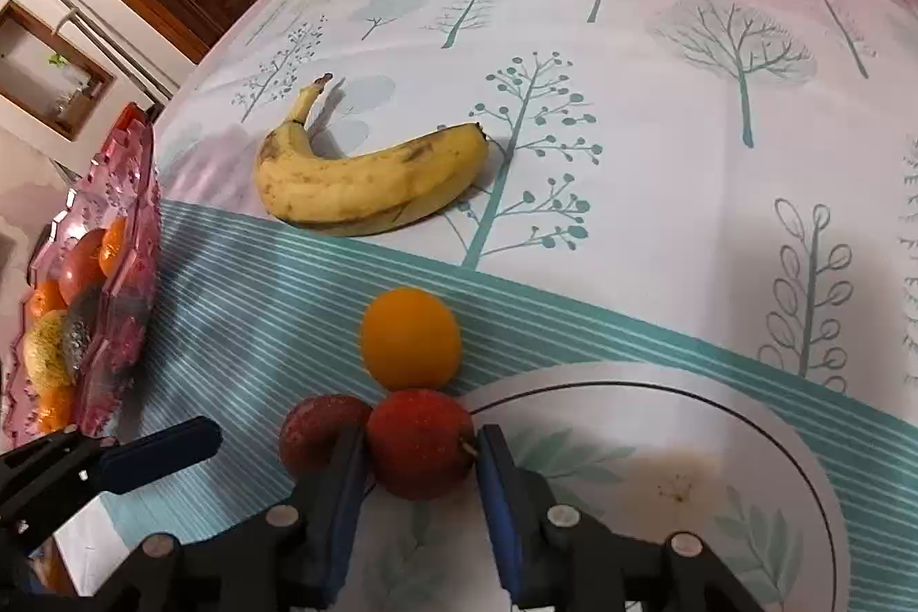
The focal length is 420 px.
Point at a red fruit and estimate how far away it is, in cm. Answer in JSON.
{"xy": [419, 444], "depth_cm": 11.0}
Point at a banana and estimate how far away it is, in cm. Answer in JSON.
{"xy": [364, 180], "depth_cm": 15.5}
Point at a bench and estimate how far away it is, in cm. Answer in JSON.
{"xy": [727, 143], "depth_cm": 12.4}
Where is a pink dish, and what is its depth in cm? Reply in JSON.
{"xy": [134, 238], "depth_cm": 15.9}
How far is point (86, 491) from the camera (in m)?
0.11
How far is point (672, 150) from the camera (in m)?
0.13
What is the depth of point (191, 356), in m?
0.21
